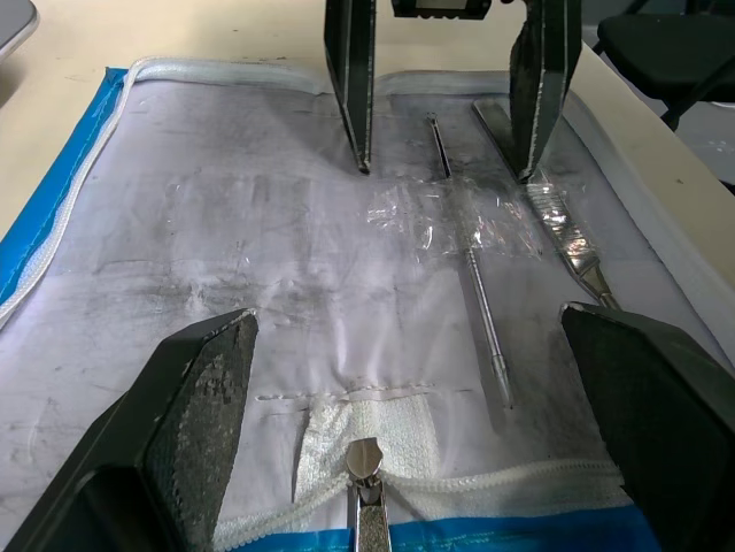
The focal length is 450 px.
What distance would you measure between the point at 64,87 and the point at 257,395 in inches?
6.13

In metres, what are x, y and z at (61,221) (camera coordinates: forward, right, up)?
(0.120, -0.082, 0.015)

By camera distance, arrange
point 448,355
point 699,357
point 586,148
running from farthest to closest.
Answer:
point 586,148 → point 448,355 → point 699,357

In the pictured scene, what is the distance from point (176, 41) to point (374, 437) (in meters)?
0.197

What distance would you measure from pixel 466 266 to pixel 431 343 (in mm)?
24

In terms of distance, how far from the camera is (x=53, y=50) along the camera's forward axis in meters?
0.192

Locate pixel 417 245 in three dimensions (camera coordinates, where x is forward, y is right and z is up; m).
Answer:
(0.119, 0.013, 0.008)

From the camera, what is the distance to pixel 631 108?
0.167 meters

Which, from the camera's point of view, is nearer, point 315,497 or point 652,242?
point 315,497

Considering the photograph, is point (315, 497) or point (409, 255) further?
point (409, 255)

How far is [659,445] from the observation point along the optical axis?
0.066 m

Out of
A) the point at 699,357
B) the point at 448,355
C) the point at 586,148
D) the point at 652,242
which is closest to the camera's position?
the point at 699,357

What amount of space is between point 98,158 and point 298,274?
0.080 metres

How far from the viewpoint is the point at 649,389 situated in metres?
0.069

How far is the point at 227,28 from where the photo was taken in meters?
0.211

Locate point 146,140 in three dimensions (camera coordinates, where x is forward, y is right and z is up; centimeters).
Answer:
(14.5, -7.2, 4.4)

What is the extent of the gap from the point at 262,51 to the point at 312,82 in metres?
0.042

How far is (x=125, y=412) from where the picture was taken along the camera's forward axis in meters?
0.060

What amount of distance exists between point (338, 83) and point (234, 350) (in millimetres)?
87

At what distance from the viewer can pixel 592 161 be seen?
0.479 feet

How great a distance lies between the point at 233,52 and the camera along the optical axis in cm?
19.4

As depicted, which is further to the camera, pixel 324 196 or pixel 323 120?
pixel 323 120

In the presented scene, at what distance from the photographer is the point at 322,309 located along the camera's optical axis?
106mm
